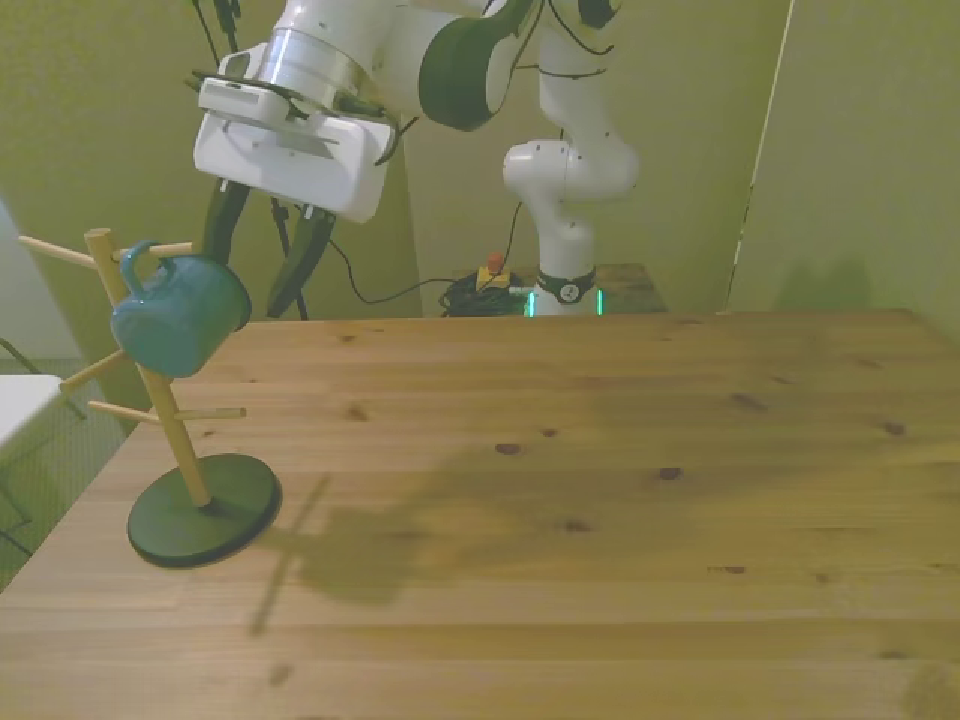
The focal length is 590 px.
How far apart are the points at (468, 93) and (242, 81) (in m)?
0.195
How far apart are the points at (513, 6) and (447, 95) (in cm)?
12.7
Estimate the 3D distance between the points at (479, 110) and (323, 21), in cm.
15.1
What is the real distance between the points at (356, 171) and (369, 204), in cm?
2.9
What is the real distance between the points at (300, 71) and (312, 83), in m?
0.012
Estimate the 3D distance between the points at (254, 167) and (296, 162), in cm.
4.7
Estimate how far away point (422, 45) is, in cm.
52.5
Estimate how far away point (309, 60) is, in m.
0.470
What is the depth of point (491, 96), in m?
0.543
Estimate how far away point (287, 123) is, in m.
0.496
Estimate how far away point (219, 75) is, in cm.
51.7
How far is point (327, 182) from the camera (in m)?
0.471
